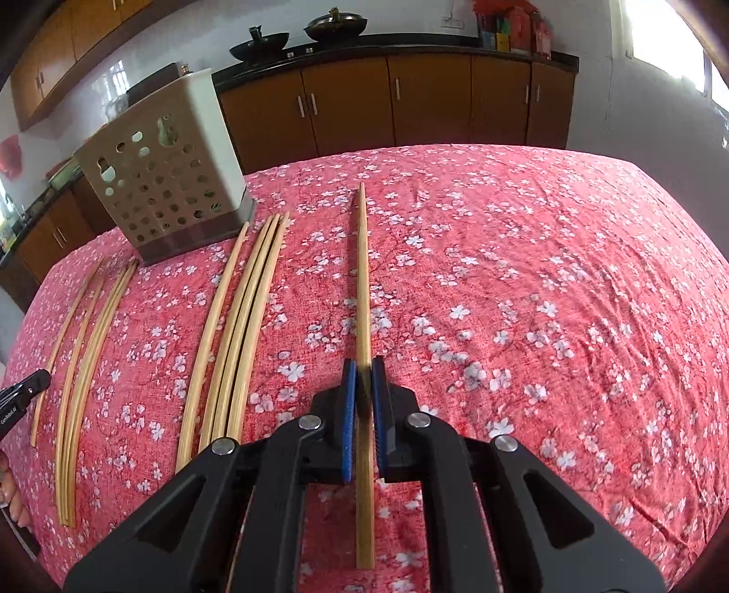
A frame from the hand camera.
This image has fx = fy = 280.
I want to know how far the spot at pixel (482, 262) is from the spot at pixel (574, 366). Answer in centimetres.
That's roughly 8.8 centimetres.

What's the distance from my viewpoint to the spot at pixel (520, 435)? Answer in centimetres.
Roughly 9.9 centimetres.

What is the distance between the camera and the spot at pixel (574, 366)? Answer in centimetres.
Estimated at 11.3 centimetres.

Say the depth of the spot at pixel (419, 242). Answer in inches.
Around 7.4 inches.

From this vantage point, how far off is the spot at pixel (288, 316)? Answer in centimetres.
15.8 centimetres.

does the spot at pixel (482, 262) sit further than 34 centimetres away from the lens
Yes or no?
No.

